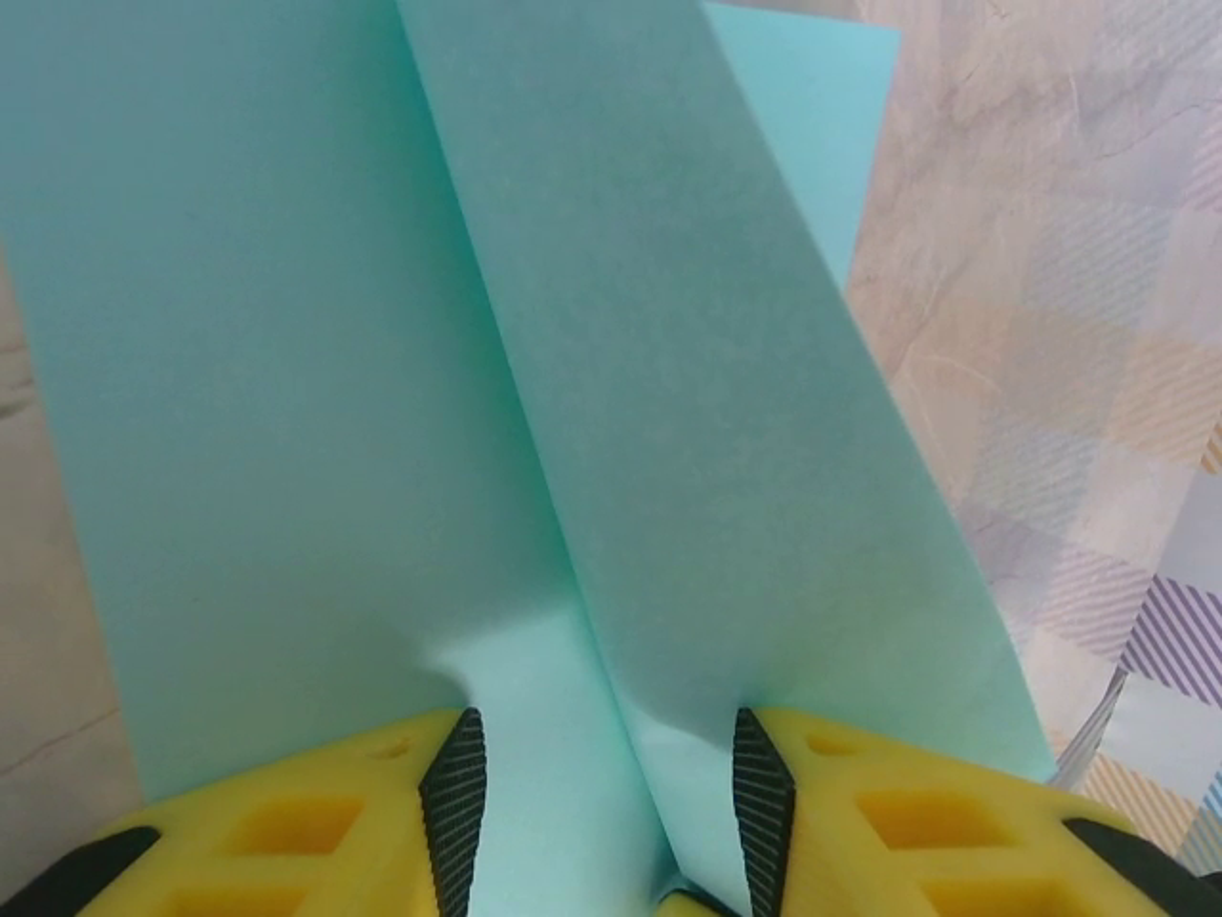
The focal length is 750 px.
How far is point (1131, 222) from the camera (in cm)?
20.9
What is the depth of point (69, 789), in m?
0.062
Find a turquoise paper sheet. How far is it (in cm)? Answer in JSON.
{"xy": [316, 507], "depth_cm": 6.9}
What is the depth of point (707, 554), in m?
0.083
